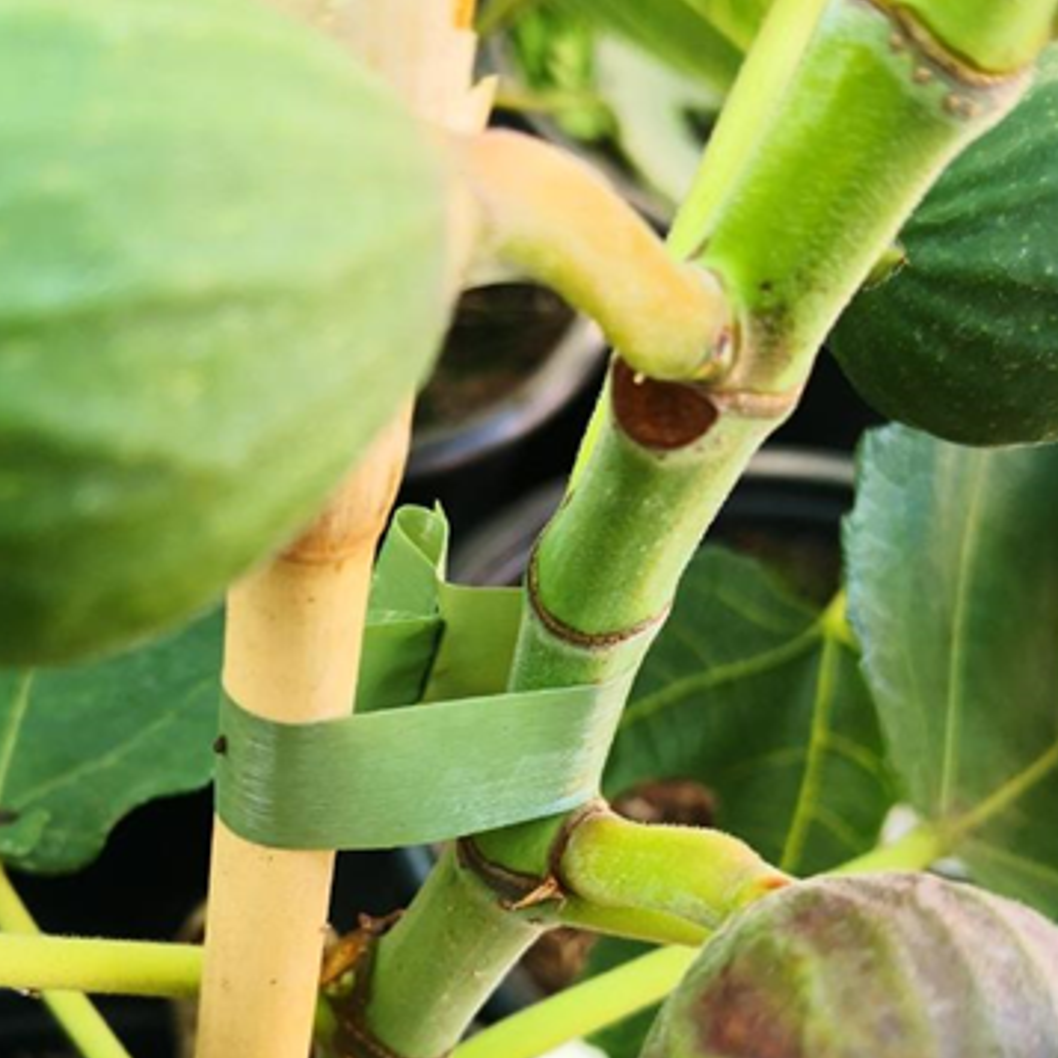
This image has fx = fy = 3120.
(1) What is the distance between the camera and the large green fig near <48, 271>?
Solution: ~19.2 centimetres
